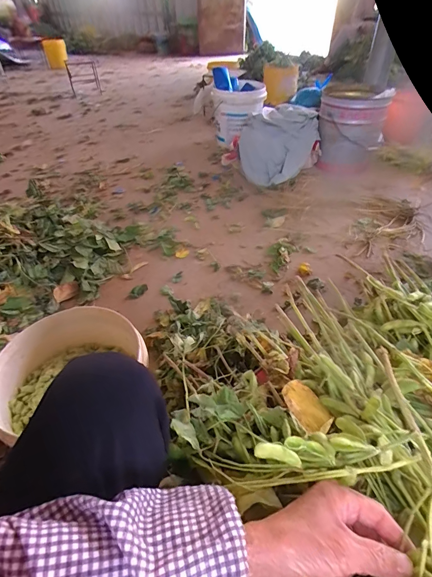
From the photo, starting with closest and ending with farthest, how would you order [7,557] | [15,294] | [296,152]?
[7,557] < [15,294] < [296,152]

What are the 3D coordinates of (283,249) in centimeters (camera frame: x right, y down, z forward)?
(22.8, -13.2, 109.9)

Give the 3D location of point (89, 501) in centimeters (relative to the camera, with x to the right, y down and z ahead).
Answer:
(-9.5, 15.9, 24.4)

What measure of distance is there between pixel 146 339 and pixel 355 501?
648 mm

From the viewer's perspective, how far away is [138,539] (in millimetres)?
227

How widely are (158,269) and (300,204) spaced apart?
0.659 meters

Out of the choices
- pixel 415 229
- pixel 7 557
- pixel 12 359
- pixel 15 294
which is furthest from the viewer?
pixel 415 229

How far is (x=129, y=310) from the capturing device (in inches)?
36.15

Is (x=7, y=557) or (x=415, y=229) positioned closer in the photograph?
(x=7, y=557)

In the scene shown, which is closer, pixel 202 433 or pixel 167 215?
pixel 202 433

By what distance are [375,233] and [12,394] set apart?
1.133 meters

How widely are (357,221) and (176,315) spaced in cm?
77.1

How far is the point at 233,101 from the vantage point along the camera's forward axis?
1673 millimetres

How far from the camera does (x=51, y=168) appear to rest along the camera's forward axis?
5.038 feet

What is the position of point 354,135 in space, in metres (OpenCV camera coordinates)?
(0.610, -0.672, 1.434)

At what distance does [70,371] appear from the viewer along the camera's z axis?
1.011ft

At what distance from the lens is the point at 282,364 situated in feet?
1.448

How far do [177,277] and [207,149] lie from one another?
3.588 ft

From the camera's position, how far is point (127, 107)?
7.417 ft

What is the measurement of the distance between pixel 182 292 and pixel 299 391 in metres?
0.647

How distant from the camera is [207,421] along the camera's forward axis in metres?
0.384

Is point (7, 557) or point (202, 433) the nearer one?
point (7, 557)

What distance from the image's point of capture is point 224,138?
175.6 cm
